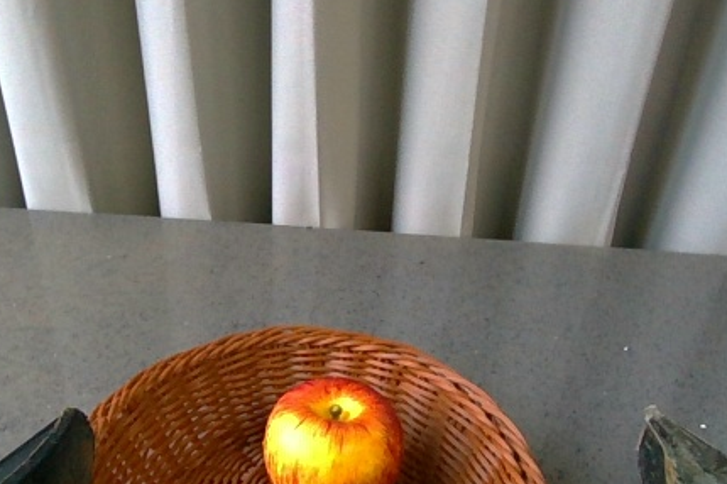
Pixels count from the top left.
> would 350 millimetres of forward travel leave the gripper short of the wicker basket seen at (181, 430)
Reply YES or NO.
NO
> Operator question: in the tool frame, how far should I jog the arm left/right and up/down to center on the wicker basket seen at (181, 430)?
77 millimetres to the left, 201 millimetres down
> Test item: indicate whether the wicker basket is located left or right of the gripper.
left
